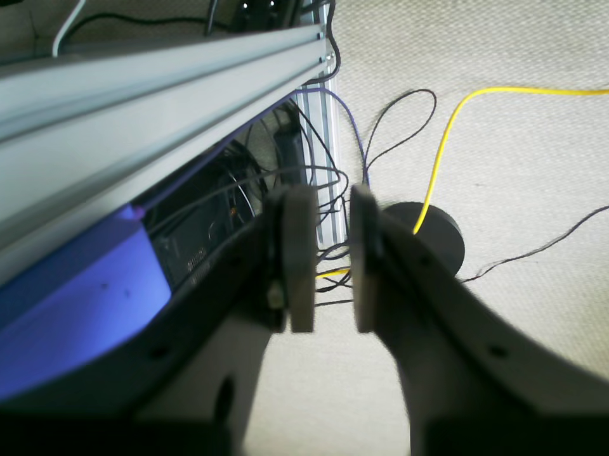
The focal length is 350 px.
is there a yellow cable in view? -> yes, there is
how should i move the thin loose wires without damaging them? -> lift gently, don't yank
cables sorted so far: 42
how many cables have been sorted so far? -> 42 cables
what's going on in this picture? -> a dark gripper points down at a pale surface with a round black object, a yellow cable and thin tangled wires, next to long grey metal bars and something blue on the left.
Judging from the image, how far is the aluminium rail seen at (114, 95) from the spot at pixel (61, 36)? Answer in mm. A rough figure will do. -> 696
